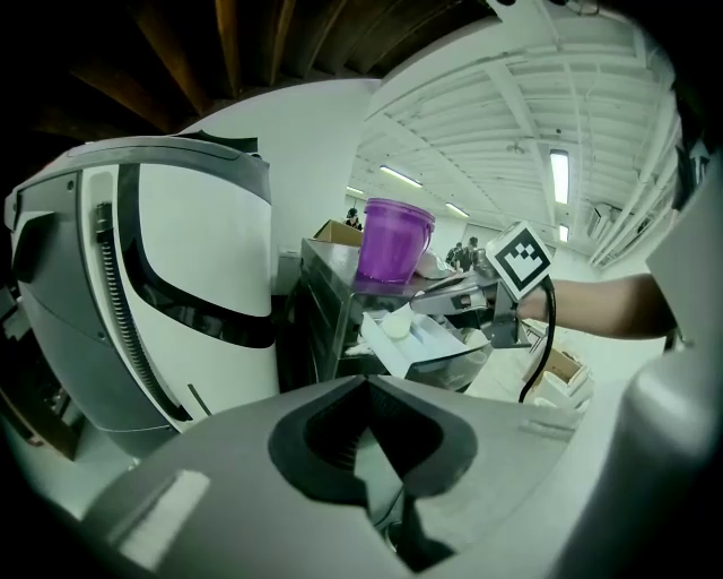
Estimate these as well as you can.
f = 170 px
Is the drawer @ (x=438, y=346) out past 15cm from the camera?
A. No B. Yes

B. Yes

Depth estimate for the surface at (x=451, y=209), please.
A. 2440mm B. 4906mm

B. 4906mm

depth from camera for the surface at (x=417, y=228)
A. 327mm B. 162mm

A. 327mm

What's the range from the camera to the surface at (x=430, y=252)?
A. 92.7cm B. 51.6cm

B. 51.6cm

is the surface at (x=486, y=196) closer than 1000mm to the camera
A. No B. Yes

A. No

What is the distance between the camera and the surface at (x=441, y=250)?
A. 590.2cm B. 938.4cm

A. 590.2cm

